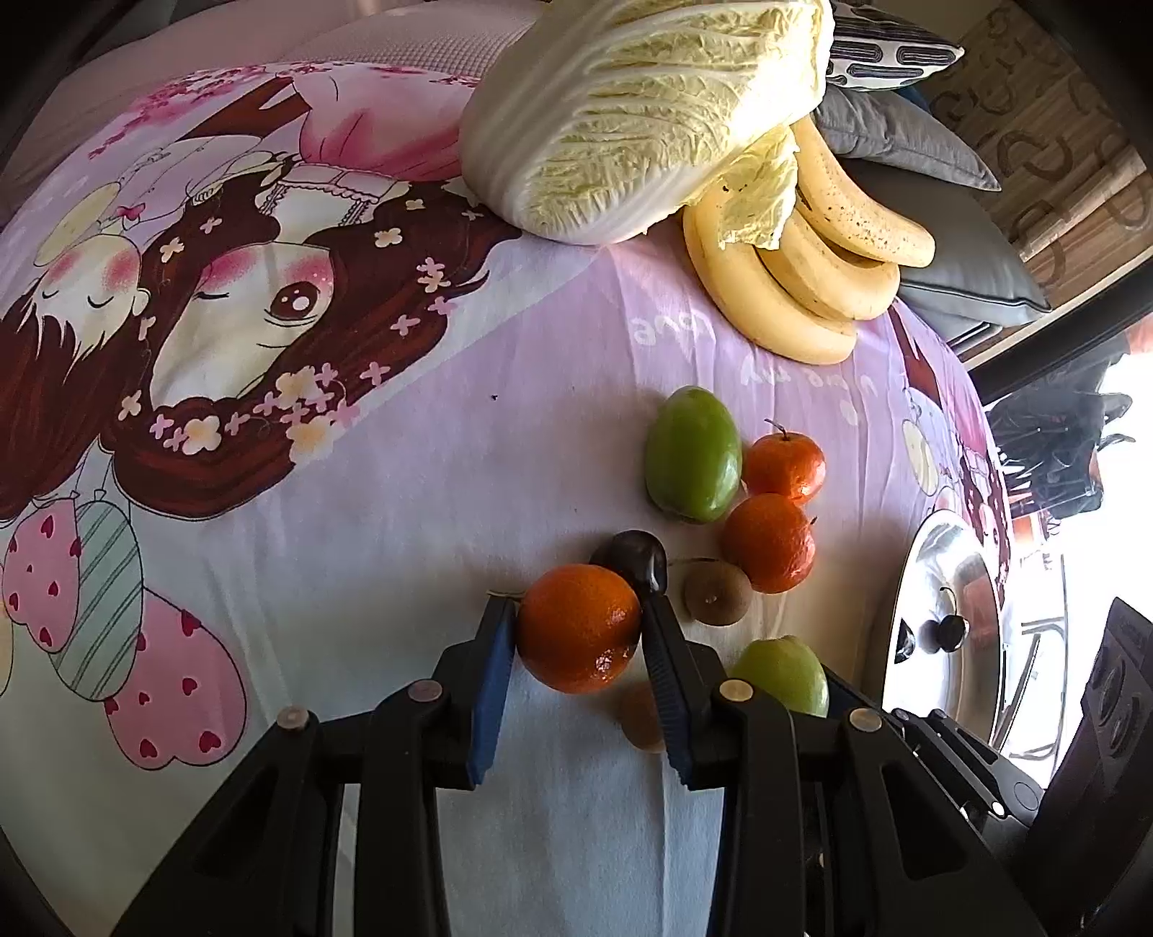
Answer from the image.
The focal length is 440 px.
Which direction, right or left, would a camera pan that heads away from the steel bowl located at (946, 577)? Left
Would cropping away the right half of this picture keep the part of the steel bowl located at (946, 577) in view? No
